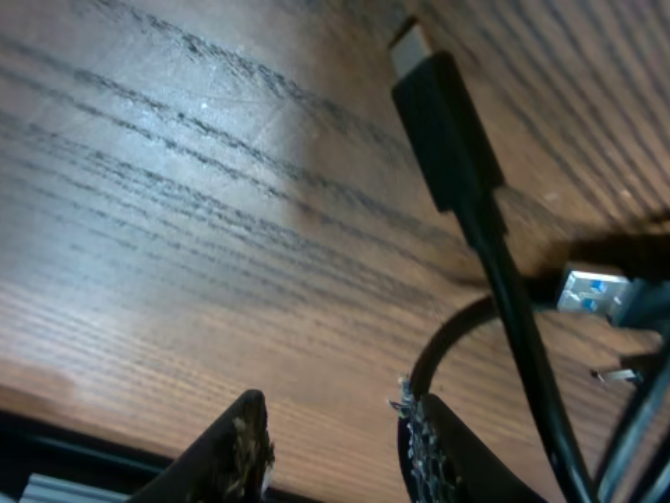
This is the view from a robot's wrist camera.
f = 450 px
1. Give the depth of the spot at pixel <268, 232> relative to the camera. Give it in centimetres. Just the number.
10.8
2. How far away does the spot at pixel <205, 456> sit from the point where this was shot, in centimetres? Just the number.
6.5
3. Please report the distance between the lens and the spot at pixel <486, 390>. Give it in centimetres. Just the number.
15.9
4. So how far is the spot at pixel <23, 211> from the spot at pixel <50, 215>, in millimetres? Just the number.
6
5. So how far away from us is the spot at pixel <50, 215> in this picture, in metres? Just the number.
0.107
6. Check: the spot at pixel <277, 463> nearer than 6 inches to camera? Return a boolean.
false
